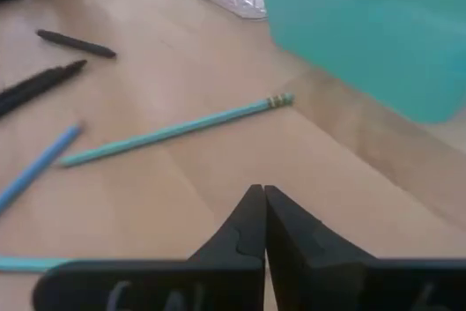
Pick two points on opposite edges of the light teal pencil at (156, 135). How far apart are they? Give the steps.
Physical size ≈ 18.4 cm
Endpoints: (60, 163), (292, 97)
Size in the image = √((292 − 60)² + (163 − 97)²) = 241 px
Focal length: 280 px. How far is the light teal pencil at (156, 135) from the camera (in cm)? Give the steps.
Distance from the camera = focal length × physical size ÷ size in the image = 280 × 18.4 ÷ 241 = 21.4 cm
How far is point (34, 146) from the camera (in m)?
0.230
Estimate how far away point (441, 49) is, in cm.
15.3
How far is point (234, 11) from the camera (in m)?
0.340
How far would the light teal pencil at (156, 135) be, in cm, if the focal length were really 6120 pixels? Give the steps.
Distance from the camera = focal length × physical size ÷ size in the image = 6120 × 18.4 ÷ 241 = 467.3 cm
